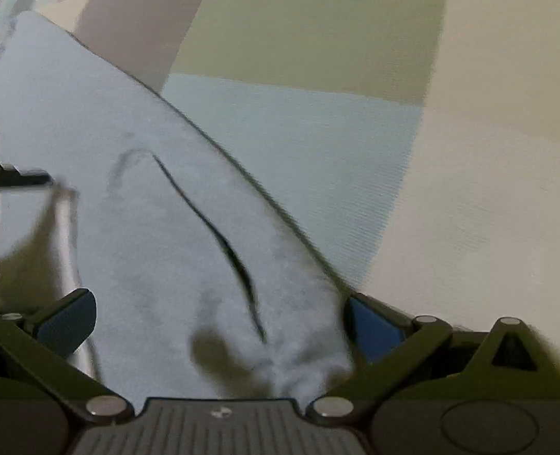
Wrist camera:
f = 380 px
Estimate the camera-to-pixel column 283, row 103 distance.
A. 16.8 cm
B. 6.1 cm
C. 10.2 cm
A
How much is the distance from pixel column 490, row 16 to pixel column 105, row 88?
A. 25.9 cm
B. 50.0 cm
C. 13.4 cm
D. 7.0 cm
A
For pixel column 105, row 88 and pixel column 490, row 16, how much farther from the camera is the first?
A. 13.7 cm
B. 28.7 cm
A
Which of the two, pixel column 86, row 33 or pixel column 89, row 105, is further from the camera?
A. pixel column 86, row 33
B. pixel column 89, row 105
A
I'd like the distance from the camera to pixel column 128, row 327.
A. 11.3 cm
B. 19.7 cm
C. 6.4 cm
B
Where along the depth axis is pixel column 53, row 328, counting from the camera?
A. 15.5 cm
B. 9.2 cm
B
